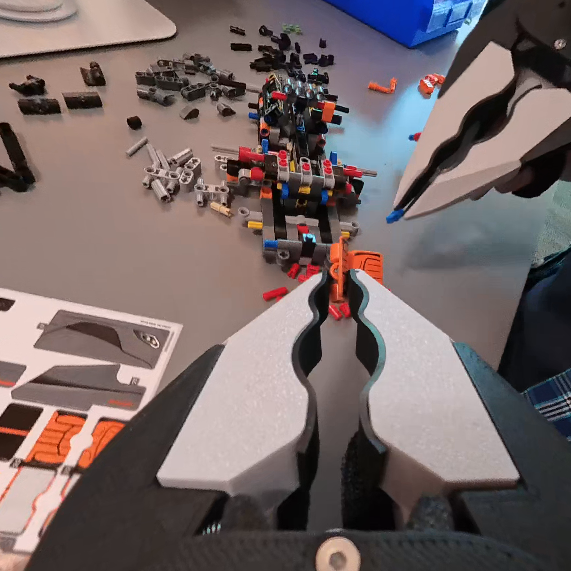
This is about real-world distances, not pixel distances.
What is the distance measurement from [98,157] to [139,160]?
0.026 metres

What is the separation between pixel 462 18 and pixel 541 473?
69.6cm

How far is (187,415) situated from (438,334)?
0.210ft

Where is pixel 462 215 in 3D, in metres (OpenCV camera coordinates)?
(0.160, -0.062, 0.306)

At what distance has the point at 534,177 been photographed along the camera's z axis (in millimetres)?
203

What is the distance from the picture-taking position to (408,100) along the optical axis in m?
0.421

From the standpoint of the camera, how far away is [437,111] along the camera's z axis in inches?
7.85

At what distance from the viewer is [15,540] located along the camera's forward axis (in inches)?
5.75

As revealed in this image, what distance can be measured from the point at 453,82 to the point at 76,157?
0.254m

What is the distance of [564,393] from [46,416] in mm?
265

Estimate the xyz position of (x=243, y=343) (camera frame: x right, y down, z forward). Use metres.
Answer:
(-0.010, 0.016, 0.096)

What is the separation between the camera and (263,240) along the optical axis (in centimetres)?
24.5

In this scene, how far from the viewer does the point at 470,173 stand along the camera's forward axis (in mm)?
184

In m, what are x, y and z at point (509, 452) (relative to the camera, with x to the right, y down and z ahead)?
(0.042, 0.031, 0.059)

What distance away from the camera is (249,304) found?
0.739 feet

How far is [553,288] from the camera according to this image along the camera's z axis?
246 millimetres

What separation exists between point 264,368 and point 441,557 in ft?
0.175

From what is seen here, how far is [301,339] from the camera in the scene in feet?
0.314
